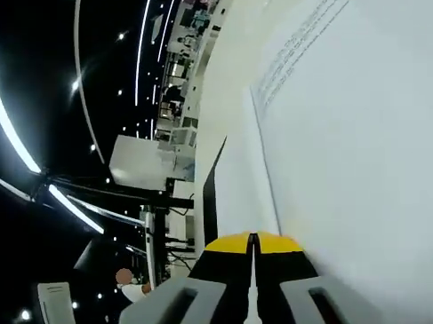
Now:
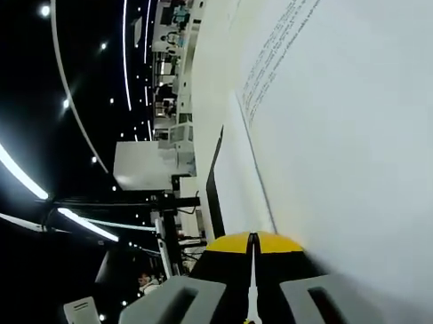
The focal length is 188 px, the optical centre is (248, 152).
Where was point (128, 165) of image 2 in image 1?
[125, 160]
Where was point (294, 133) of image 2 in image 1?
[310, 125]
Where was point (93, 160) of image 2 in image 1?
[92, 147]
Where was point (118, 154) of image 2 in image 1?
[117, 147]
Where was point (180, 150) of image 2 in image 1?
[179, 154]
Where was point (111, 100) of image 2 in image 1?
[119, 92]
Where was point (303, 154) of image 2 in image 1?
[317, 143]
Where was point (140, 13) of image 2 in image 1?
[162, 11]
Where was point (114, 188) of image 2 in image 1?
[107, 180]
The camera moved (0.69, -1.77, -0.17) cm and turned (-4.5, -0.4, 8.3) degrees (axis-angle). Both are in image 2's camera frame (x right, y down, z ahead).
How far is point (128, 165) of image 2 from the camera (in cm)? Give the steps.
Match in image 1: (125, 160)
Lens distortion: too large to triangulate
Depth by eye ≈ 381.9 cm
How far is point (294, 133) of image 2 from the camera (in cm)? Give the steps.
Match in image 1: (310, 125)
Lens distortion: small
Corrected for the turn = (310, 125) rotated by (4.5, 0.4, -8.3) degrees = (307, 101)
Shift in y = 101 - 133 = -32 px
Pixels from centre = 101 - 152 = -51 px
Depth = (focal length × move down - pixels from centre × move ahead) / shift = (188 × (-1.77) - (-51) × (-0.17)) / (-32) = (-332.76 - 8.67) / (-32) = -341.43 / (-32) = 10.7 cm
